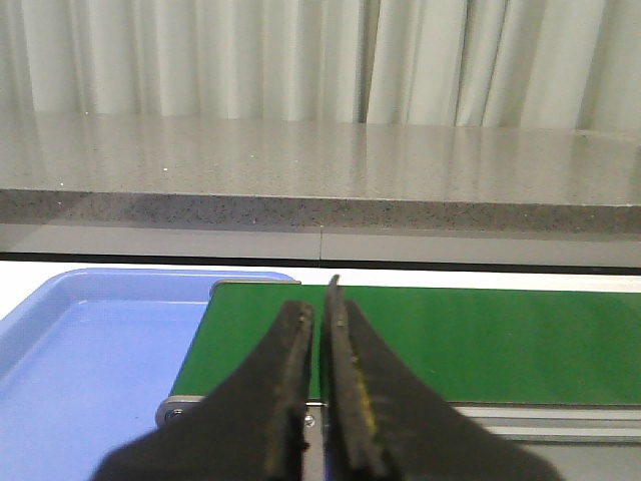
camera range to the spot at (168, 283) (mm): 533
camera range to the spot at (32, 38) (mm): 1004
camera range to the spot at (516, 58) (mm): 1041
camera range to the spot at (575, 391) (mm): 317
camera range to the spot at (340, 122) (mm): 1071
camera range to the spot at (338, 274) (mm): 590
